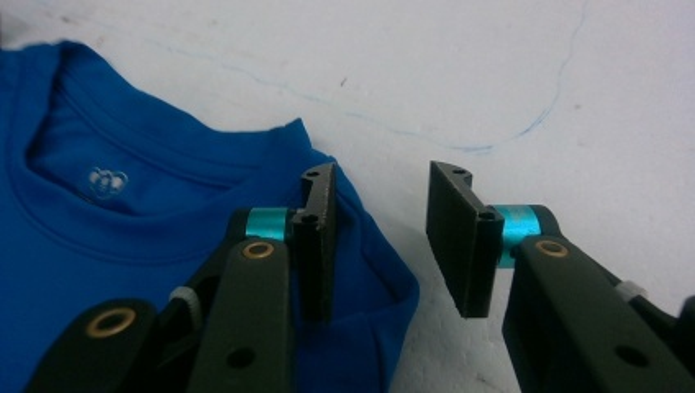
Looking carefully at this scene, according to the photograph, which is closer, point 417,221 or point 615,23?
point 417,221

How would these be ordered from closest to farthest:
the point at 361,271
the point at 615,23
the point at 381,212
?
1. the point at 361,271
2. the point at 381,212
3. the point at 615,23

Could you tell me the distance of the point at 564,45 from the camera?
0.140 m

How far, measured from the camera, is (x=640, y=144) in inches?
4.62

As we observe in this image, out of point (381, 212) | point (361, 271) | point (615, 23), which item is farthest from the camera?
point (615, 23)

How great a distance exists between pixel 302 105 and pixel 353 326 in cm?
8.9

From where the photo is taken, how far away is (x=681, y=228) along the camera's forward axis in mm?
104

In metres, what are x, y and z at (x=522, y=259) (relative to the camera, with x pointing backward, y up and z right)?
(-0.066, -0.012, 0.033)

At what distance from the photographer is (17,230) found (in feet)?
0.400

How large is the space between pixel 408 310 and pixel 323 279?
33mm

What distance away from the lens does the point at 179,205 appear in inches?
4.67

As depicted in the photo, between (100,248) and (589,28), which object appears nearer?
(100,248)

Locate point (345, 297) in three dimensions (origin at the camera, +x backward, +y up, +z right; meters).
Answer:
(-0.092, -0.026, -0.001)

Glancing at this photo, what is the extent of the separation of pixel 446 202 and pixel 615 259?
0.058m

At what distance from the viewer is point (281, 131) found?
12.3cm

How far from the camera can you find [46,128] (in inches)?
5.54

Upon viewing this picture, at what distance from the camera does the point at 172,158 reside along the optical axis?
0.126 meters

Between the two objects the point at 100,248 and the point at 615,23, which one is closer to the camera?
the point at 100,248

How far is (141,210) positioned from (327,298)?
7.6 centimetres

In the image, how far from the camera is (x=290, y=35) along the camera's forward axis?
0.159 metres

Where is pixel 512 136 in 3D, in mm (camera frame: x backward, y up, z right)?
(-124, 21, 58)

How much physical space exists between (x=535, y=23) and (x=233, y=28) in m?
0.132

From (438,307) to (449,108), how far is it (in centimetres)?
7.2
